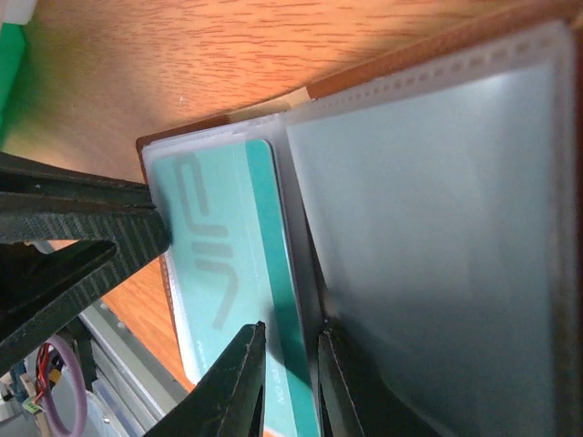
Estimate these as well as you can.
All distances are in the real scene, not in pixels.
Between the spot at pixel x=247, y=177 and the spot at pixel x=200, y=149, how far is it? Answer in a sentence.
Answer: A straight line from the spot at pixel x=200, y=149 to the spot at pixel x=247, y=177 would be 2.0 cm long.
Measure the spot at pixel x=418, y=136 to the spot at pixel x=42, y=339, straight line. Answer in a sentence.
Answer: A straight line from the spot at pixel x=418, y=136 to the spot at pixel x=42, y=339 would be 12.1 cm long.
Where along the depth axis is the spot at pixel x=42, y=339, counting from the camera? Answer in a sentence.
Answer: The distance between the lens and the spot at pixel x=42, y=339 is 11.0 cm.
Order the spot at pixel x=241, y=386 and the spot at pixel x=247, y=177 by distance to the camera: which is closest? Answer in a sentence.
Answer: Between the spot at pixel x=241, y=386 and the spot at pixel x=247, y=177, the one more in the foreground is the spot at pixel x=241, y=386.
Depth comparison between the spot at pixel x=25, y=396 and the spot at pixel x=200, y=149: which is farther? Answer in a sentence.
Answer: Between the spot at pixel x=25, y=396 and the spot at pixel x=200, y=149, the object deeper in the scene is the spot at pixel x=25, y=396.
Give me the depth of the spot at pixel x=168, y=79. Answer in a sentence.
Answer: Measured from the camera, the spot at pixel x=168, y=79 is 12.1 cm away.
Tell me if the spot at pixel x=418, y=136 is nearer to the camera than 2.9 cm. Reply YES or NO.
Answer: NO
